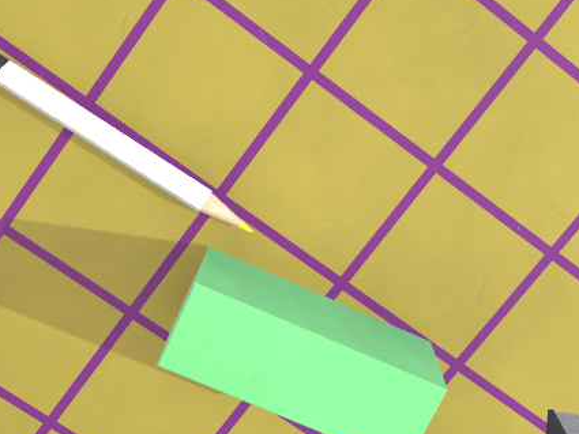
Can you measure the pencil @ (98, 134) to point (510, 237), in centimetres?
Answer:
16.0
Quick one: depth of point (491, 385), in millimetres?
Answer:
321
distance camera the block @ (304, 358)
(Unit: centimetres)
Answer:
27.5
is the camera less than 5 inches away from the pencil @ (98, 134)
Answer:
no
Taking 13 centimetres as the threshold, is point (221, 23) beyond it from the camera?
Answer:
yes
